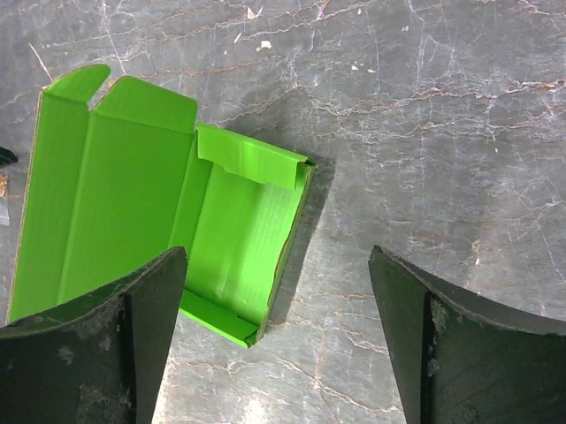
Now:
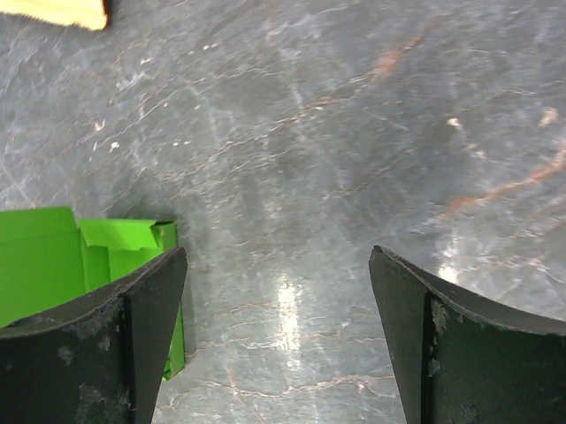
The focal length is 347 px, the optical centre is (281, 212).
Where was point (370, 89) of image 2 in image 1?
out of view
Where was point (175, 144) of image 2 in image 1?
[353, 68]
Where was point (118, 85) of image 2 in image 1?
out of view
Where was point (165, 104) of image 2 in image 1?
[359, 11]
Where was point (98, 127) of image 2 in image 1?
[251, 15]
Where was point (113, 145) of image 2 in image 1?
[264, 43]
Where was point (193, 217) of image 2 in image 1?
[343, 168]
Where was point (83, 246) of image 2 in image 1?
[191, 156]
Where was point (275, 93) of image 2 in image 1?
[536, 42]
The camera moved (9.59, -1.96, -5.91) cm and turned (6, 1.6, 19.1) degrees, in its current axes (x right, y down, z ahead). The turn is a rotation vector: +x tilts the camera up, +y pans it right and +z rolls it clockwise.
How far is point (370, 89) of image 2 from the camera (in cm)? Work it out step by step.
In image 1: out of view, so can't triangulate
Depth ≈ 22.2 cm
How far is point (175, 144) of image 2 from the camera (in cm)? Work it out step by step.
In image 1: (353, 68)
Lens distortion: small
Without the rotation = (353, 68) rotated by (-6, -1.6, -19.1) degrees = (298, 96)
Parallax in x = 298 − 175 = 123 px
Pixels from centre = 298 − 281 = 17 px
Depth = (focal length × move right − pixels from centre × move ahead) ÷ parallax = (347 × 9.59 − 17 × (-5.91)) ÷ 123 = (3327.73 − (-100.47)) ÷ 123 = 3428.2 ÷ 123 = 27.9 cm
